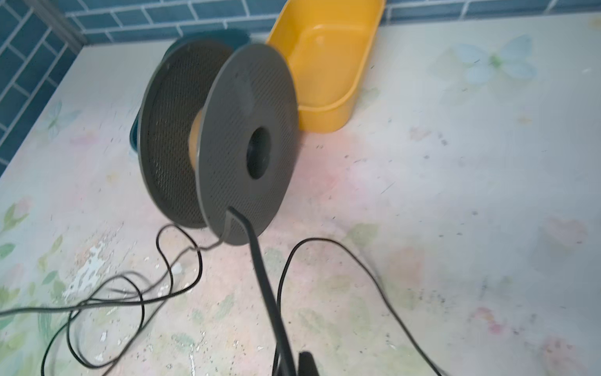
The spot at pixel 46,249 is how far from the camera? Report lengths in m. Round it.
0.43 m.
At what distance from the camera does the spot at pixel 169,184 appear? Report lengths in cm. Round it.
27 cm.
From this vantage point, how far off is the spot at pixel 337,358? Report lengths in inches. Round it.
11 in.
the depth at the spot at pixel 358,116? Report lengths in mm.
426 mm.
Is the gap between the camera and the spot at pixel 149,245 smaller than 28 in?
Yep.
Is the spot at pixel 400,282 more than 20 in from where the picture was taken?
Nope.
